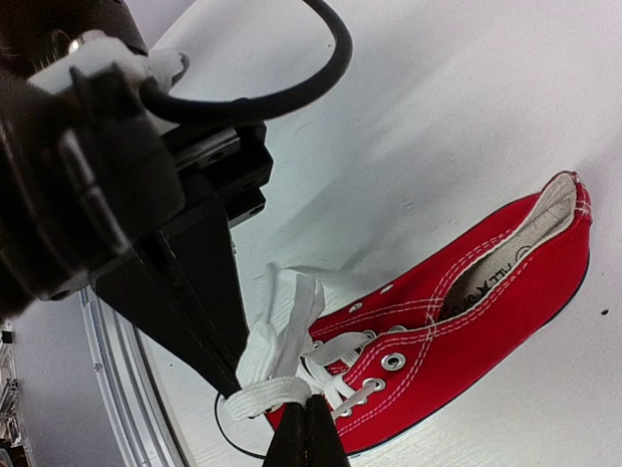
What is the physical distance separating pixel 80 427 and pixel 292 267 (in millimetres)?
391

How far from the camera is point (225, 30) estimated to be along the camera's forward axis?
0.382 m

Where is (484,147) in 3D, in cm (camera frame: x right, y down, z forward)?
(11.1, -5.5, 19.9)

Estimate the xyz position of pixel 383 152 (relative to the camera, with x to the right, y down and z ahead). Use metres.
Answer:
(0.051, -0.057, 0.235)

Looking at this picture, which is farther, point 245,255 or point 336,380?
point 245,255

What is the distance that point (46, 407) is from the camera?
411 millimetres

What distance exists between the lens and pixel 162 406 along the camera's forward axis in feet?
0.934

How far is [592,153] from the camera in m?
0.161

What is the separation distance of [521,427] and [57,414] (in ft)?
1.931

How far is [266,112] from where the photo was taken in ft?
0.214

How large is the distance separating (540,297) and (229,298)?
0.131m

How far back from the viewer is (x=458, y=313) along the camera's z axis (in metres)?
0.137

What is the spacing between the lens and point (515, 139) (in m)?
0.189

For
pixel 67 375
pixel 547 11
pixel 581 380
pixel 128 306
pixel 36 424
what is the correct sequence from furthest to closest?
pixel 36 424
pixel 67 375
pixel 547 11
pixel 581 380
pixel 128 306

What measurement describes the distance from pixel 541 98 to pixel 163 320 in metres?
0.247

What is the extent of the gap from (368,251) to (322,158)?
83 millimetres

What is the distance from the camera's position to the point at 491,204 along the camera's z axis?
0.625ft

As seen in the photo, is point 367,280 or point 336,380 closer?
point 336,380

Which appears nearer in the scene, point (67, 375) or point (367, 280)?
point (367, 280)

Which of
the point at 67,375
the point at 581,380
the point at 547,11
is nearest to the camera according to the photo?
the point at 581,380

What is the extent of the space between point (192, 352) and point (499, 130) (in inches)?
8.43

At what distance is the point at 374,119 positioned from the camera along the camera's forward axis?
24.4cm

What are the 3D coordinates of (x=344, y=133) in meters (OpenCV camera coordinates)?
(0.026, -0.076, 0.255)
